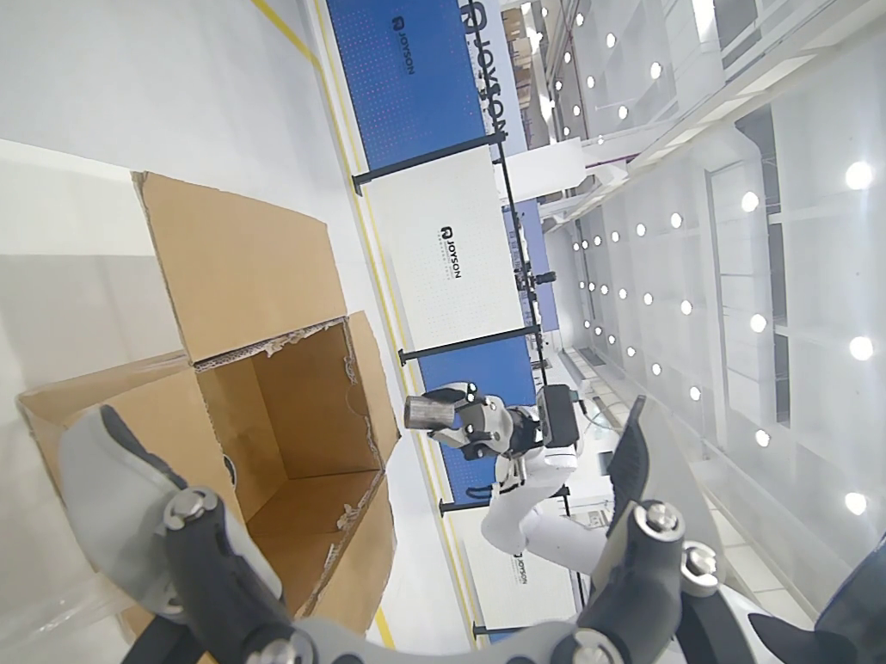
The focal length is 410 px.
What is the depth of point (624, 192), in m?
6.795
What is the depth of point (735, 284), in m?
4.965
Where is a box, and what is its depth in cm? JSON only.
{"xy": [275, 392], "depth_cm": 58.9}
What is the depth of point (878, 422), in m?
3.578
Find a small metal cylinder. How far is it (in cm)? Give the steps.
Pixel: (421, 411)
Endpoints: (404, 411), (454, 414)
Span in pixels = sqrt((454 - 404)**2 + (414 - 411)**2) = 50 px
Actual span ~ 5.5 cm
Depth = focal length * actual span / span in pixels = 410 * 5.5 / 50 = 45.1 cm
